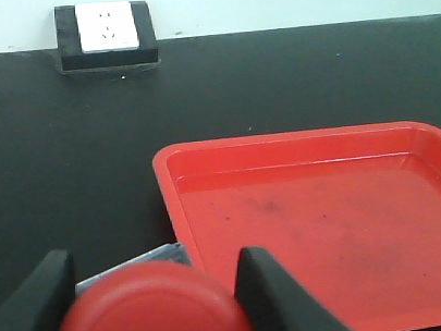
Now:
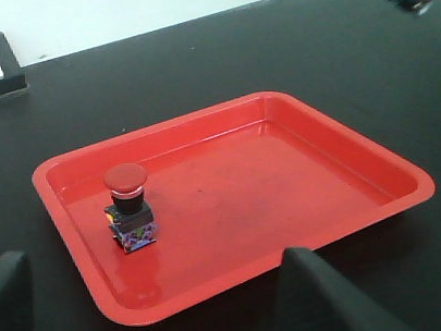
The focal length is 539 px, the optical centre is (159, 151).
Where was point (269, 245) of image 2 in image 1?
[397, 300]
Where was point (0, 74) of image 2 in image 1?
[135, 44]
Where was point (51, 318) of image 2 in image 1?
hidden
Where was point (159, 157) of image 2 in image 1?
[285, 167]
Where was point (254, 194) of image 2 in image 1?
[386, 235]
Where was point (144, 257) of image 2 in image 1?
hidden
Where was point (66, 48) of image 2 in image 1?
[204, 29]
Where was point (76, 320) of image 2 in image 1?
hidden
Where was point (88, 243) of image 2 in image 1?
[198, 242]
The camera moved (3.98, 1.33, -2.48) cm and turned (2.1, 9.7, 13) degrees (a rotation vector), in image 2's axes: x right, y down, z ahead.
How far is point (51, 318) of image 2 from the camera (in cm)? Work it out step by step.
Same point in image 1: hidden, so can't triangulate
Depth by eye ≈ 44.1 cm
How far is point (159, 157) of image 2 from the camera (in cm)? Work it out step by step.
Same point in image 1: (285, 167)
Lens distortion: small
With the camera's turn undone = (285, 167) rotated by (-2.1, -9.7, -13) degrees = (195, 168)
Shift in x = 195 - 159 = 36 px
Pixels from centre = 195 - 159 = 36 px
Depth = (focal length * move right - pixels from centre * move ahead) / shift = (539 * 3.98 - 36 * (-2.48)) / 36 = (2145.22 - (-89.28)) / 36 = 2234.5 / 36 = 62.1 cm
